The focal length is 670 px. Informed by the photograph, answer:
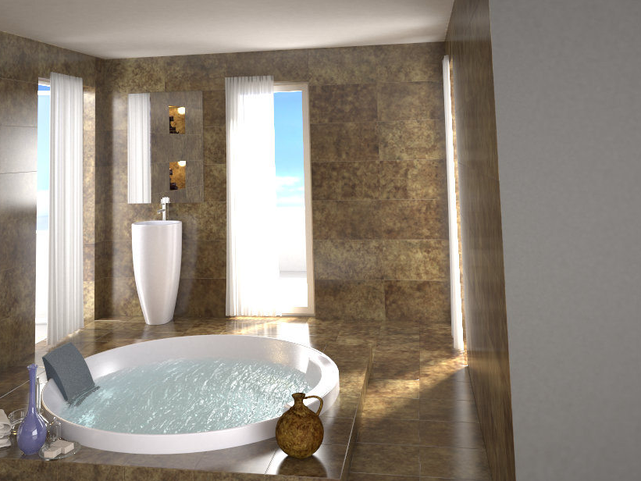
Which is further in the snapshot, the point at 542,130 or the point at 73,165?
the point at 73,165

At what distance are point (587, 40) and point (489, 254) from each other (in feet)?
3.31

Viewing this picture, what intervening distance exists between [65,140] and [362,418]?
11.2 ft

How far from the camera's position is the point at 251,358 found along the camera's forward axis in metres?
5.11

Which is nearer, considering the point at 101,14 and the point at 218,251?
the point at 101,14

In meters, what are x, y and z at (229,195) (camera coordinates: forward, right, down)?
(6.44, -0.86, -0.42)

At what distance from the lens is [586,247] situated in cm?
237

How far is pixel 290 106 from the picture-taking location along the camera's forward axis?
21759mm

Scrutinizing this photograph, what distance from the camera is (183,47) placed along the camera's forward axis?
5858 mm

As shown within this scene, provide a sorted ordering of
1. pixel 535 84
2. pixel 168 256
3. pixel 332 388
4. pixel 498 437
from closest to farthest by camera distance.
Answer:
pixel 535 84 < pixel 498 437 < pixel 332 388 < pixel 168 256

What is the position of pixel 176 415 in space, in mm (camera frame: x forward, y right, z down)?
(4089, -814, 954)

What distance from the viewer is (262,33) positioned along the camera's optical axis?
207 inches

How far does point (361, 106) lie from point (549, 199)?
13.0 feet

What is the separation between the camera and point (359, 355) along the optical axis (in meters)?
4.99

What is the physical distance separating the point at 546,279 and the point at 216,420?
226 cm

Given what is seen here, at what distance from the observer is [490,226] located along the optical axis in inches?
110

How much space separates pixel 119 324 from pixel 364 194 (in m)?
2.53

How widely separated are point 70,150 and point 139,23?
65.4 inches

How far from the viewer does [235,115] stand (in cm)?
632

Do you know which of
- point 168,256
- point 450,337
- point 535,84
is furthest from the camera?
point 168,256

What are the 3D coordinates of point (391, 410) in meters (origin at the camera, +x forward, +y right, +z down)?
(4.36, 0.42, 0.97)

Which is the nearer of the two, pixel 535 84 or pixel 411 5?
pixel 535 84

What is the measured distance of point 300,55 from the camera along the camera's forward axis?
20.3 ft
